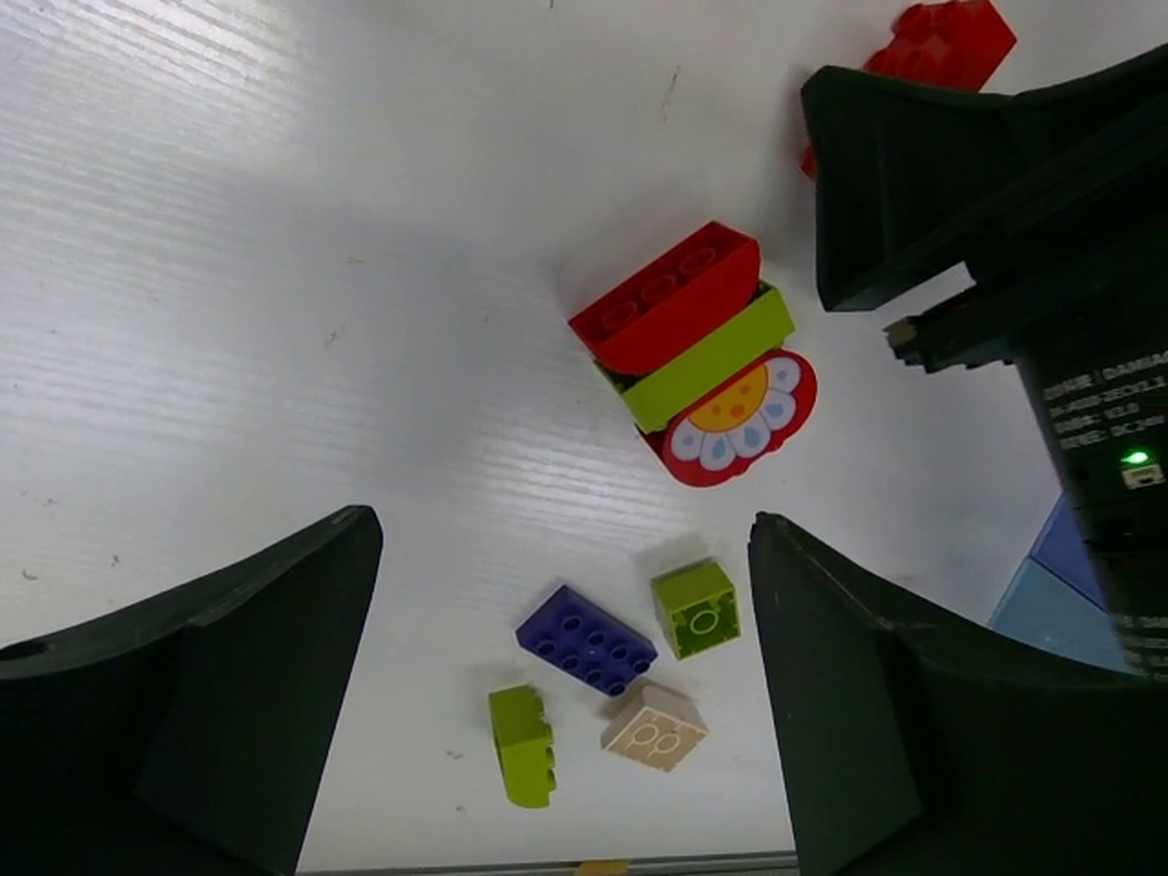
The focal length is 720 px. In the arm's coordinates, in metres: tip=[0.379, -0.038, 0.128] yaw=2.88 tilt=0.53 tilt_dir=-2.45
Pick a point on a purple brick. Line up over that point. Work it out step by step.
Purple brick: pixel (570, 634)
Spot straight below the gripper: (463, 351)
Error right in the picture: about 0.036 m
Error up in the picture: about -0.129 m
Picture right, in the arm's axes = (cos(yaw), sin(yaw)) = (cos(2.88), sin(2.88)) = (-0.966, 0.259)
Picture up, in the arm's axes = (-sin(yaw), cos(yaw)) = (-0.259, -0.966)
Move = error right * picture right + error up * picture up = 0.036 * (-0.966, 0.259) + (-0.129) * (-0.259, -0.966) = (-0.001, 0.134) m
Goal = tip + move = (0.379, -0.038) + (-0.001, 0.134) = (0.378, 0.096) m
Distance to move = sqrt((-0.001)^2 + 0.134^2) = 0.134 m
Lined up to begin with (within 0.02 m)? 0.134 >= 0.02, so no
